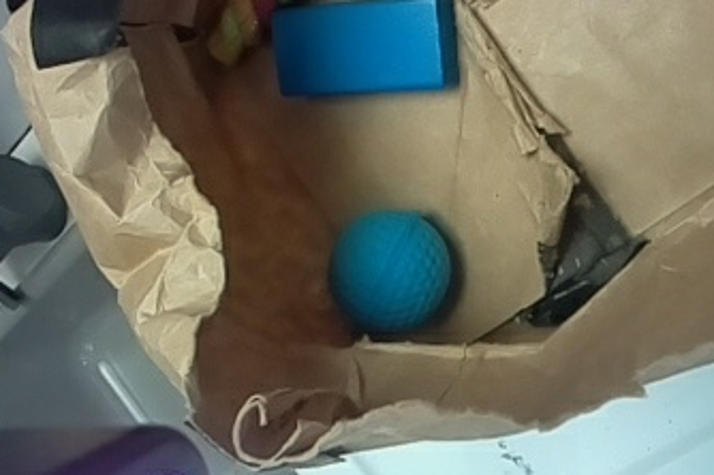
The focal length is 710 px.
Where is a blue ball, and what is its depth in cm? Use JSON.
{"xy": [390, 264], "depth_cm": 22.7}
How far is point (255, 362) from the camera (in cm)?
15.7
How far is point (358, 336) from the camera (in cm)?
24.0
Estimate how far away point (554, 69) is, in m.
0.23
